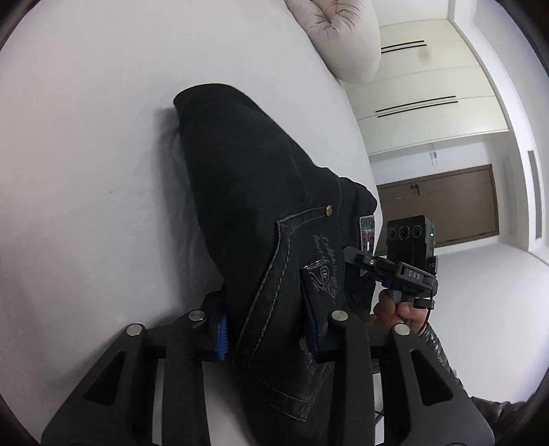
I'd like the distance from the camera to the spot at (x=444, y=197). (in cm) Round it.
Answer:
201 centimeters
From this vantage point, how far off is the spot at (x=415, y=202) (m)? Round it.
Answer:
2.26 meters
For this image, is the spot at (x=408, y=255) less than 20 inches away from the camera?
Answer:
yes
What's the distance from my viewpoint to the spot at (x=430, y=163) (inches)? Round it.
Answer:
82 inches
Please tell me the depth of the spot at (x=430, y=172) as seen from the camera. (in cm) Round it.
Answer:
210 centimeters
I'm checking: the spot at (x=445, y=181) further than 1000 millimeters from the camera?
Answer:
yes
